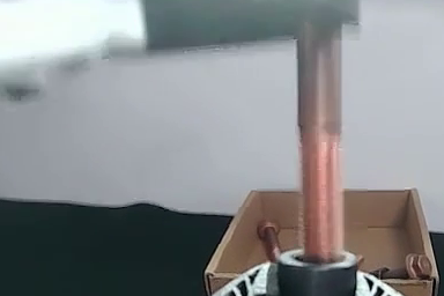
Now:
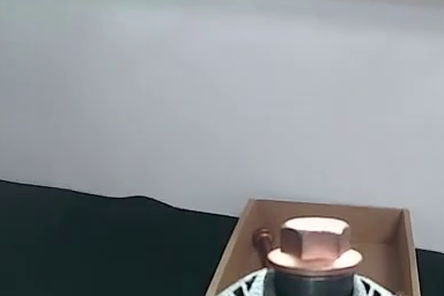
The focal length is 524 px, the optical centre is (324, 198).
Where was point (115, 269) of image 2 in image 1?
[114, 270]
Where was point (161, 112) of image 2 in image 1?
[158, 110]
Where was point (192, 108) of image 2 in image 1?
[189, 102]
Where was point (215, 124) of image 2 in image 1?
[213, 117]
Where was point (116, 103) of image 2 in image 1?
[113, 105]
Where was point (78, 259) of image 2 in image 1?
[76, 263]
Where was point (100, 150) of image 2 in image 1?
[98, 156]
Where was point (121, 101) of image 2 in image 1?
[118, 102]
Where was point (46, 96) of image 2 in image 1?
[44, 104]
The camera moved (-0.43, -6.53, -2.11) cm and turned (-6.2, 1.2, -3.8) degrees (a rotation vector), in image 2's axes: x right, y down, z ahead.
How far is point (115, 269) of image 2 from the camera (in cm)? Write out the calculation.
Same point in image 1: (114, 270)
Lens distortion: small
Corrected for the turn = (114, 270) rotated by (6.2, -1.2, 3.8) degrees = (100, 199)
Shift in y = 199 − 269 = -70 px
Pixels from centre = 199 − 198 = 1 px
Depth = (focal length × move down − pixels from centre × move ahead) / shift = (524 × (-6.53) − 1 × (-2.11)) / (-70) = (-3421.72 − (-2.11)) / (-70) = -3419.61 / (-70) = 48.9 cm
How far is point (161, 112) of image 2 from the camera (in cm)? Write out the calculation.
Same point in image 1: (158, 110)
Lens distortion: small
Corrected for the turn = (158, 110) rotated by (6.2, -1.2, 3.8) degrees = (150, 38)
Shift in y = 38 − 112 = -74 px
Pixels from centre = 38 − 198 = -160 px
Depth = (focal length × move down − pixels from centre × move ahead) / shift = (524 × (-6.53) − (-160) × (-2.11)) / (-74) = (-3421.72 − 337.6) / (-74) = -3759.32 / (-74) = 50.8 cm
